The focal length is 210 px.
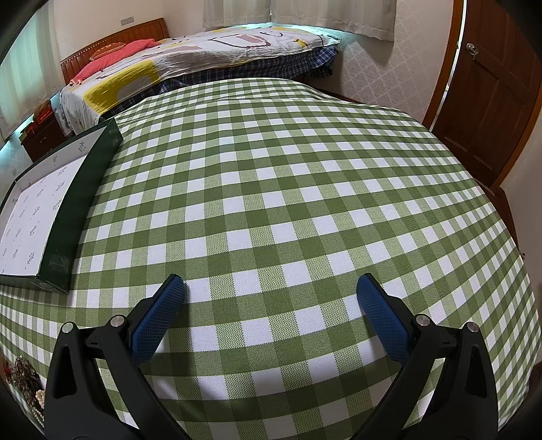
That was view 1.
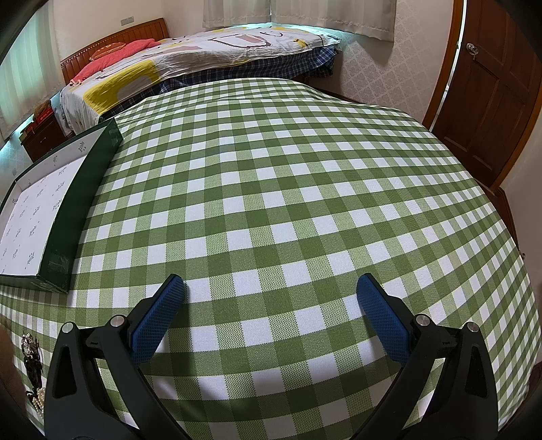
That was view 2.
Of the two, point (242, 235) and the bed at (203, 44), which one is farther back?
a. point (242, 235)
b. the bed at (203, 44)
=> b. the bed at (203, 44)
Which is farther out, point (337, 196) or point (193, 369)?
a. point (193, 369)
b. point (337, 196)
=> b. point (337, 196)
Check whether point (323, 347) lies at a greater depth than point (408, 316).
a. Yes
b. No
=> a. Yes
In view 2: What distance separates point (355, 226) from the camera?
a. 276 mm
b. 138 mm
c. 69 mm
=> b. 138 mm
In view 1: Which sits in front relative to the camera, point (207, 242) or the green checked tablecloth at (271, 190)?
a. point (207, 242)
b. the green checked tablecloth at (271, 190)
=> a. point (207, 242)
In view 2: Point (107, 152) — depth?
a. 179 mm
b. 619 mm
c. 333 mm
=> a. 179 mm
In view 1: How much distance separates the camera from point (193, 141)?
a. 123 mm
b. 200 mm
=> b. 200 mm
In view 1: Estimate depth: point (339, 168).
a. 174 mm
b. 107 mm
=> a. 174 mm
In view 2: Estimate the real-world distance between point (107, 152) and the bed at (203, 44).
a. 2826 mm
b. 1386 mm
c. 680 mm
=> c. 680 mm
